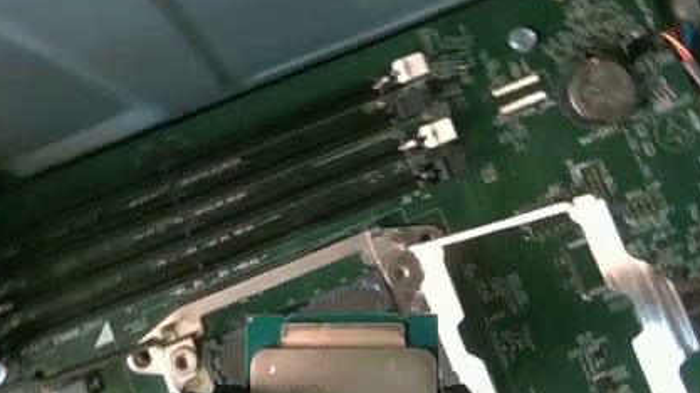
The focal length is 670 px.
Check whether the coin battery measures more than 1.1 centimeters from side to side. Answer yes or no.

yes

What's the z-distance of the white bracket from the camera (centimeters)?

20.3 centimeters.

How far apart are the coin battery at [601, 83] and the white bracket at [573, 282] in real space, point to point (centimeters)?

roughly 6.2 centimeters

